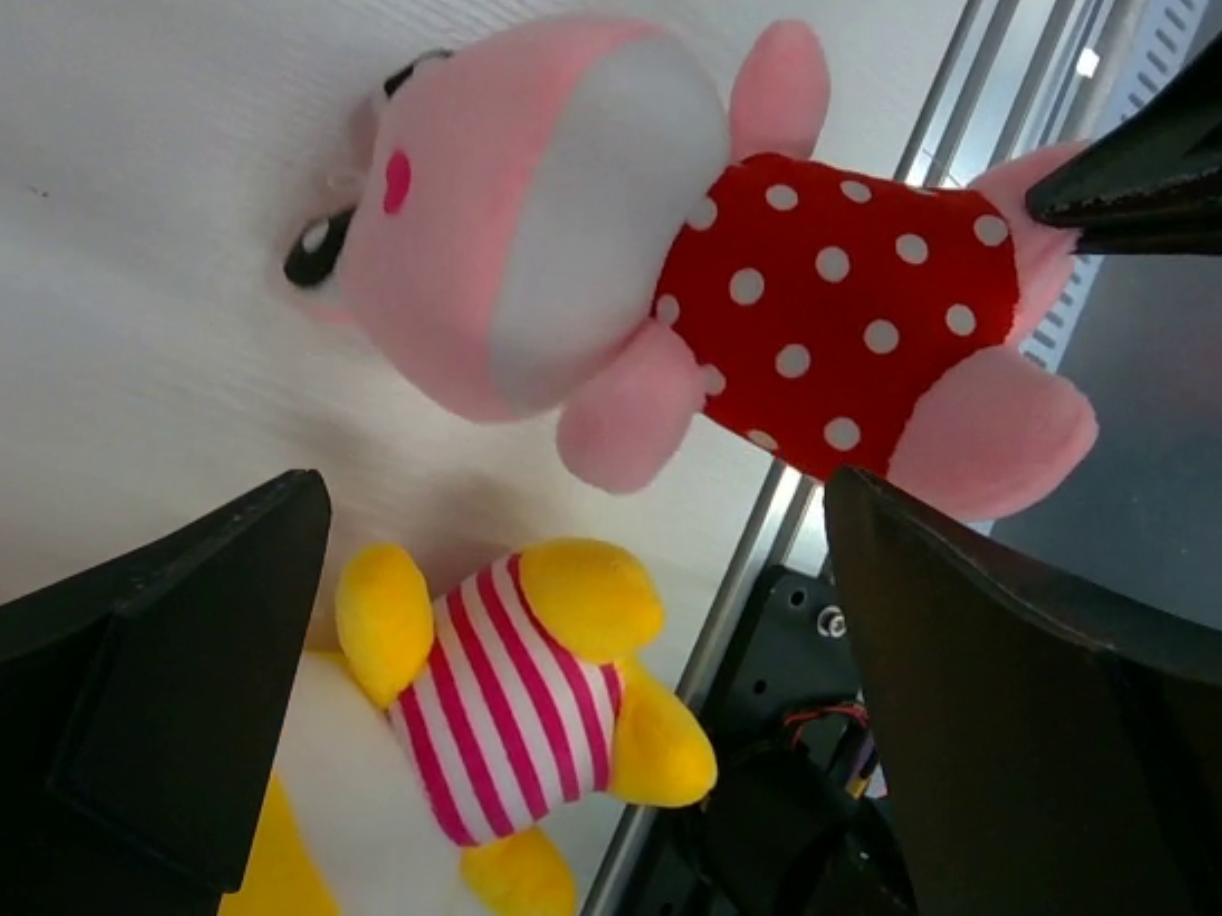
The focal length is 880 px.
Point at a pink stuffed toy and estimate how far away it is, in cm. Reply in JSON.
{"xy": [539, 255], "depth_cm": 18.8}
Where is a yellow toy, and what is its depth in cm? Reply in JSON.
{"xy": [490, 704], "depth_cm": 24.4}
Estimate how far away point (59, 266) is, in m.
0.240
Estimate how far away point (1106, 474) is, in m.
0.444
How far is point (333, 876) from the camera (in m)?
0.218
